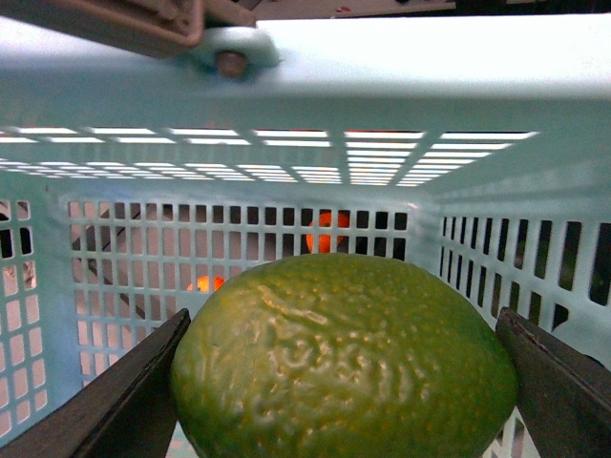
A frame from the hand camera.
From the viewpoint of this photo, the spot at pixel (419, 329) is 76 mm away.
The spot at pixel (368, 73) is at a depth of 82 mm.
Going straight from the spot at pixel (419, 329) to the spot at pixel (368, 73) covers 55 mm.
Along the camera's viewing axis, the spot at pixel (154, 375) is 80 mm out.
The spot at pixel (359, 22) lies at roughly 80 mm from the camera.
